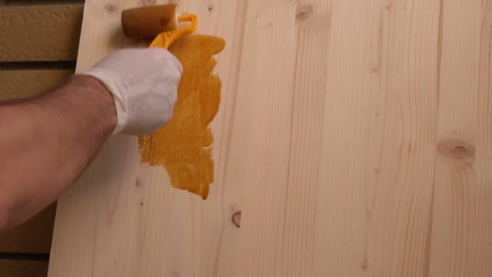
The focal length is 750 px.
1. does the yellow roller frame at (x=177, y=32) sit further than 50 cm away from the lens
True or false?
true
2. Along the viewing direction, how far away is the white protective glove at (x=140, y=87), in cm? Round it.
about 84 cm
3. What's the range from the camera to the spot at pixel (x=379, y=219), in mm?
about 825 mm
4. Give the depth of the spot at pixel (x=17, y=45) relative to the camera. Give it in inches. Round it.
about 41 in
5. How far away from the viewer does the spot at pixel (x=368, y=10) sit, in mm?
about 889 mm
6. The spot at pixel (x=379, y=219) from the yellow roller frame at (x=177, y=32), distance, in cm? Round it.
about 33 cm
